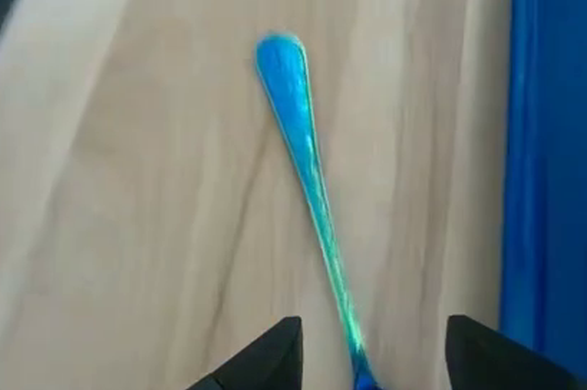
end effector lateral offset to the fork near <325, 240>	12 millimetres to the left.
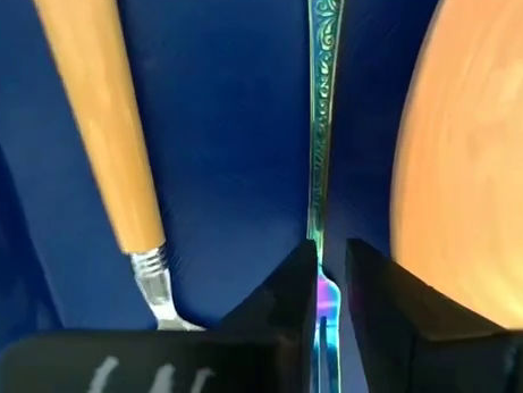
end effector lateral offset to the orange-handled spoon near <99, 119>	61 millimetres to the left.
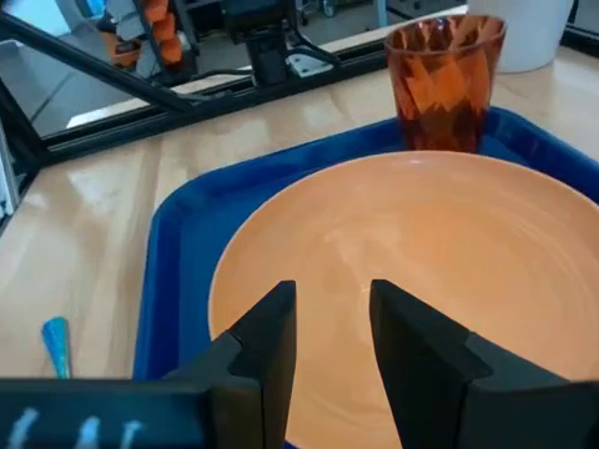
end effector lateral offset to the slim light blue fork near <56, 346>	189 millimetres to the left.
